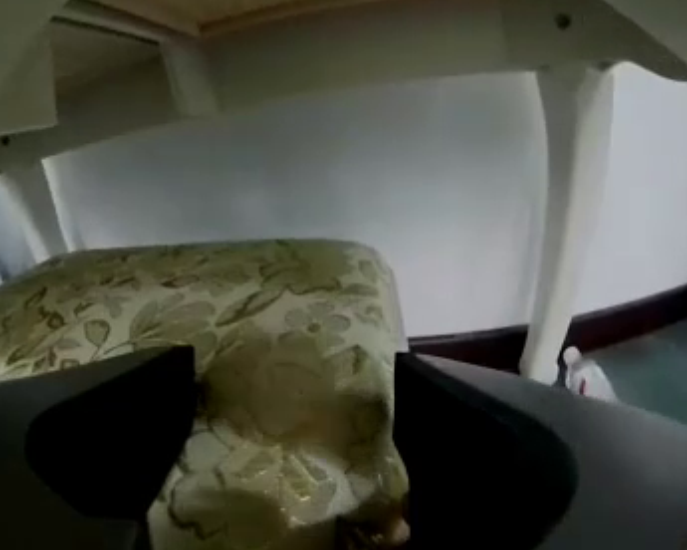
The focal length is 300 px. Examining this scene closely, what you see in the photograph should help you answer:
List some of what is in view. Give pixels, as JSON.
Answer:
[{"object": "grey-green floor", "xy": [684, 379]}]

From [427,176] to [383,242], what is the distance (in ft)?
0.397

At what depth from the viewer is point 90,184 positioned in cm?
43.7

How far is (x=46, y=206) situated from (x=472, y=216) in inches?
30.82

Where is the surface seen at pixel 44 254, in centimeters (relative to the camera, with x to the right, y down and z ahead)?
(-58.5, -1.0, 43.0)

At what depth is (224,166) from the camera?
42.1 cm

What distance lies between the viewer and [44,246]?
424 mm

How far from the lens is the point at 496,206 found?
43.9 cm

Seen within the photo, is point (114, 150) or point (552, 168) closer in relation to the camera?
point (552, 168)

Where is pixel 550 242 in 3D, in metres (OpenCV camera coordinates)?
(0.296, -0.035, 0.399)

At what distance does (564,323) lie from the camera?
43.7 cm

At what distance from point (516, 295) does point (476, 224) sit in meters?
0.165

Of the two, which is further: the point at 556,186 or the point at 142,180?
the point at 142,180

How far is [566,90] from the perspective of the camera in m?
0.279

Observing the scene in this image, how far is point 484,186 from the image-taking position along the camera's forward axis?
424mm

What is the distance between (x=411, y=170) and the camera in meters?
0.418

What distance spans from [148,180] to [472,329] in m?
0.640

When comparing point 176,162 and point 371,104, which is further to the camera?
point 176,162
